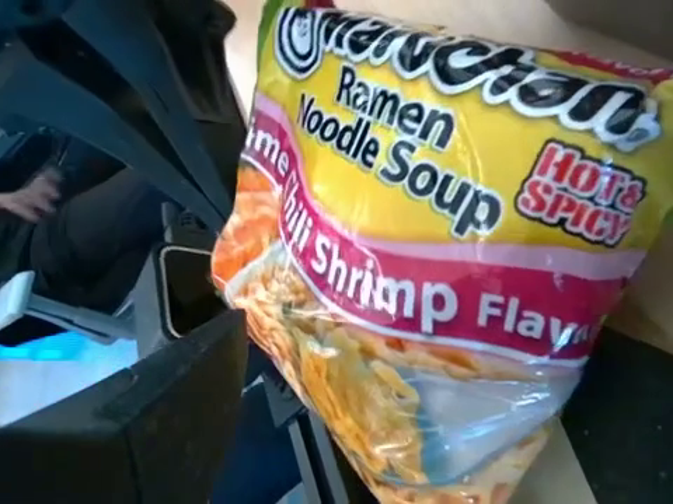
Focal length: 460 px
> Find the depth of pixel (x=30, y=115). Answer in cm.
12.9 cm.
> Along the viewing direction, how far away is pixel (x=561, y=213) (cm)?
6.5 cm.
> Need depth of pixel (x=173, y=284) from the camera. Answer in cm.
15.9 cm.
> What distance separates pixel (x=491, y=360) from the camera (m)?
0.074 m.
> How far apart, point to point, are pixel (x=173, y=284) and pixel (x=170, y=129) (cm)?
5.8 cm.
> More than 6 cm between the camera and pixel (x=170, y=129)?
Yes.
